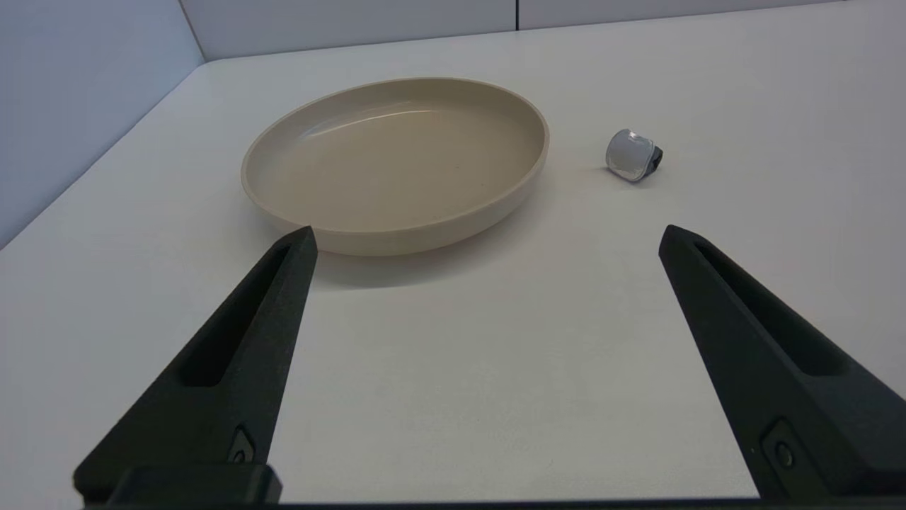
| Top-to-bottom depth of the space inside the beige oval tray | 2.8 cm |
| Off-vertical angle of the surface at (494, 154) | 79° |
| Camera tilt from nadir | 49° |
